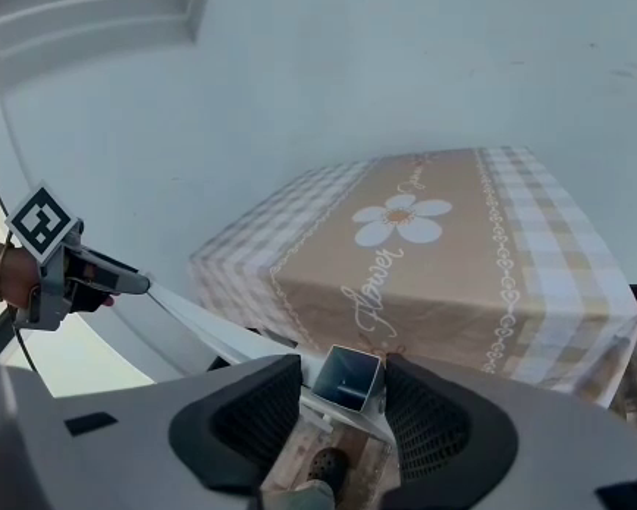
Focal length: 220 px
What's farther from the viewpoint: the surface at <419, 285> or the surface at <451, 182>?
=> the surface at <451, 182>
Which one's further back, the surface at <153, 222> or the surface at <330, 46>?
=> the surface at <153, 222>
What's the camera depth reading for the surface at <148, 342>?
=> approx. 79.8 centimeters
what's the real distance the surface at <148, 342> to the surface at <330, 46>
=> approx. 135.2 centimeters
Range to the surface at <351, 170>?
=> approx. 68.2 centimeters
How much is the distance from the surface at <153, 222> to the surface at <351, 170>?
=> approx. 82.7 centimeters
